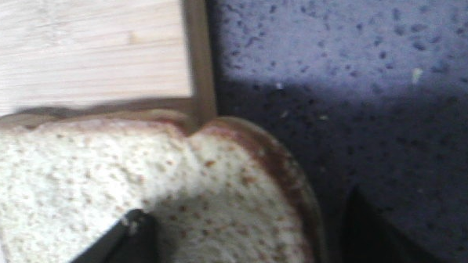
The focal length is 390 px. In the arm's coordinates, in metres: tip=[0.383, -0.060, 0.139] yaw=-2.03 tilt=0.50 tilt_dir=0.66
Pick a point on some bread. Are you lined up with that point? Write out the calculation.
Bread: at (228, 196)
Spot straight below the gripper: (248, 234)
Error right in the picture: about -0.004 m
Error up in the picture: about 0.013 m
Picture right, in the arm's axes = (cos(yaw), sin(yaw)) = (cos(-2.03), sin(-2.03)) = (-0.443, -0.896)
Picture up, in the arm's axes = (-sin(yaw), cos(yaw)) = (0.896, -0.443)
Move = error right * picture right + error up * picture up = -0.004 * (-0.443, -0.896) + 0.013 * (0.896, -0.443) = (0.013, -0.002) m
New position = tip + move = (0.383, -0.060) + (0.013, -0.002) = (0.396, -0.062) m
Length of the move = sqrt(0.013^2 + (-0.002)^2) = 0.013 m
Lined up (within 0.02 m)? 0.013 < 0.02, so yes
